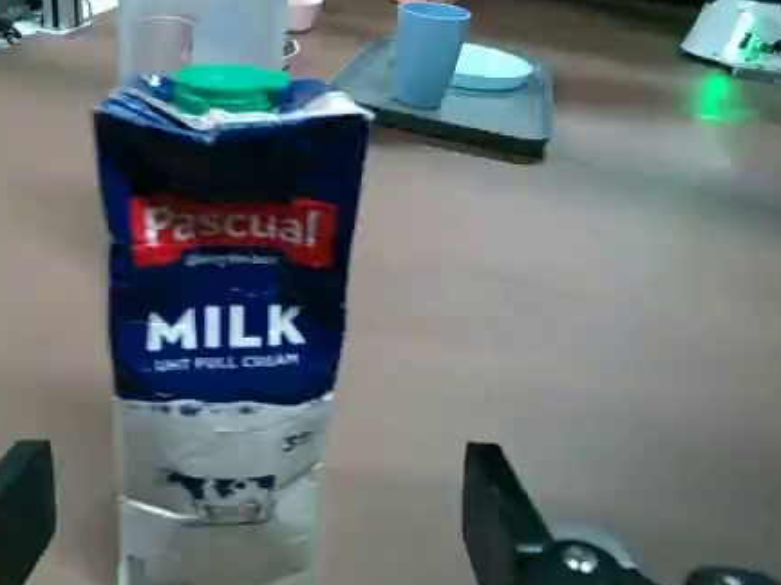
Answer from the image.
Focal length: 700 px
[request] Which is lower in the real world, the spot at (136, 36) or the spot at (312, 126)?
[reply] The spot at (136, 36)
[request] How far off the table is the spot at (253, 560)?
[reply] Around 0.039 m
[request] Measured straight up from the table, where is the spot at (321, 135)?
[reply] Around 0.197 m
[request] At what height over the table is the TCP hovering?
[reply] Around 0.141 m
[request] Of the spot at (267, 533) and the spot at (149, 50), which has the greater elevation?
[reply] The spot at (149, 50)
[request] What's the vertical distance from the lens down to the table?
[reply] Around 0.261 m
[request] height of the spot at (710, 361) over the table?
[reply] Around 0.000 m
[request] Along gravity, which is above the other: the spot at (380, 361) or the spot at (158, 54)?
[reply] The spot at (158, 54)
